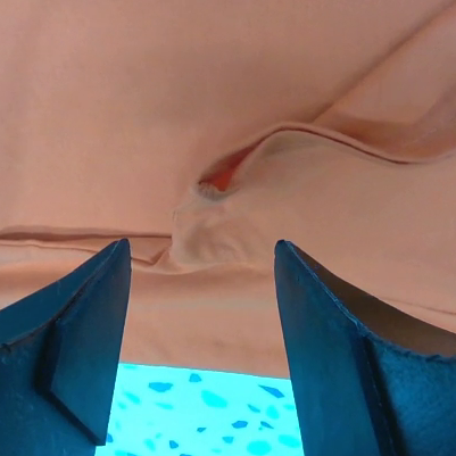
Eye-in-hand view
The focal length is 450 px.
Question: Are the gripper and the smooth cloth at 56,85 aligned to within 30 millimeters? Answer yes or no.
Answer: no

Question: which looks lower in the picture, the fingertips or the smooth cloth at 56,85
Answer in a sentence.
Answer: The fingertips are lower in the picture.

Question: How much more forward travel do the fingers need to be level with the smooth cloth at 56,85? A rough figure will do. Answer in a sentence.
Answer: Projected onto the approach axis, the distance from the fingertips to the smooth cloth at 56,85 comes to 90 millimeters.

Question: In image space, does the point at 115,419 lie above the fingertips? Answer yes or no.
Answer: No.

